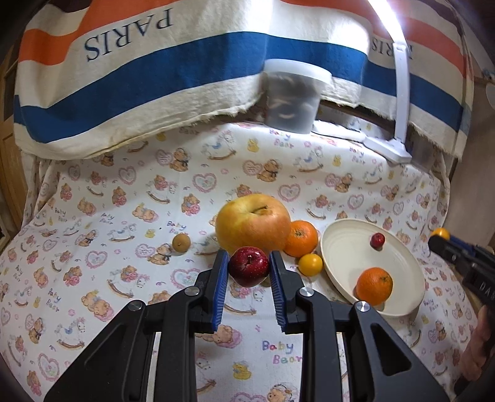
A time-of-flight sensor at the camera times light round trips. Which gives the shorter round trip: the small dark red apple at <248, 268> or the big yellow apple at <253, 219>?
The small dark red apple.
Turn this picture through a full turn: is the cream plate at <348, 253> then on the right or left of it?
Right.
